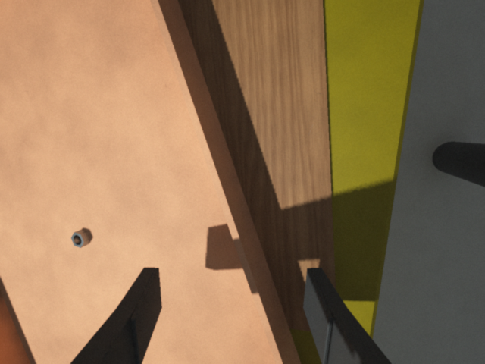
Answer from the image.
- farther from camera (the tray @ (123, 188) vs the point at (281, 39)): the tray @ (123, 188)
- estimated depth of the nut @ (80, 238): 6.8 inches
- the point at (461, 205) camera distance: 30.4 inches
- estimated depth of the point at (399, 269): 33.7 inches
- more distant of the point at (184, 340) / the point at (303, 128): the point at (184, 340)
